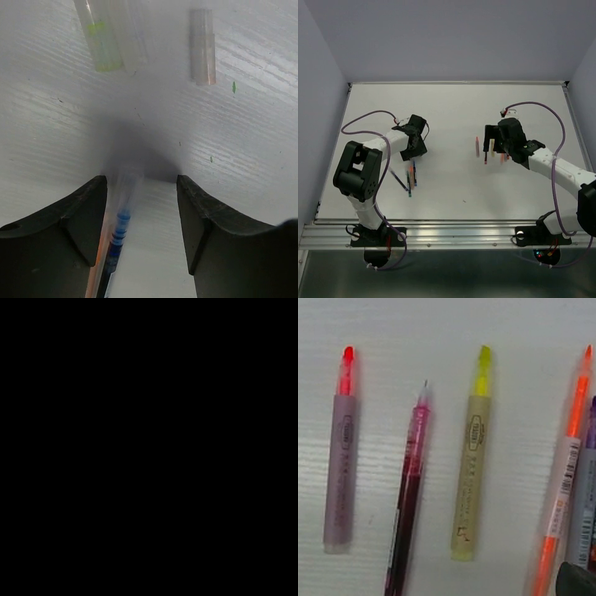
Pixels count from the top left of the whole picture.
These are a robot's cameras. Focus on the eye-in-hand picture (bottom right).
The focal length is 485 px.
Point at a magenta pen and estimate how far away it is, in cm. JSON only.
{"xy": [408, 507], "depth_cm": 24.0}
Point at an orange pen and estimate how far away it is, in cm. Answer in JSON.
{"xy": [559, 514], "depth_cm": 23.4}
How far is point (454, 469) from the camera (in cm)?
24.2
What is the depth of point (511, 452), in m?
0.238
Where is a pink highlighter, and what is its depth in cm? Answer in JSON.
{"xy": [340, 458], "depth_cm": 24.3}
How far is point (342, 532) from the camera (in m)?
0.247
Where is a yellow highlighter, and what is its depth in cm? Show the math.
Position in the image: (470, 464)
Opposite edges: (461, 561), (485, 346)
Size in the image = √((485 − 461)² + (561 − 346)²) = 216 px
True size ≈ 10.6 cm
Distance = focal length × true size / size in the image = 485 × 10.6 / 216 = 23.8 cm
